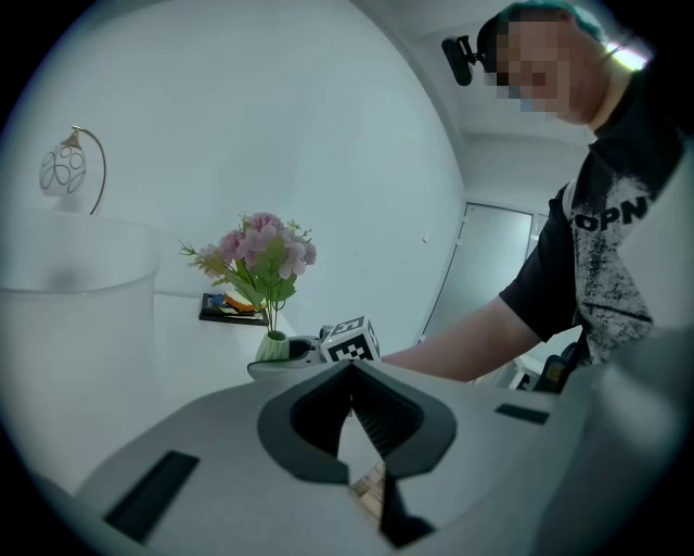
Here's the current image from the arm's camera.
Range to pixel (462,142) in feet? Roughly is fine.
About 6 feet.
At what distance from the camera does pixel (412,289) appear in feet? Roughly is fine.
About 5 feet.
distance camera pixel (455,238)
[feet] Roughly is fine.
About 6 feet.
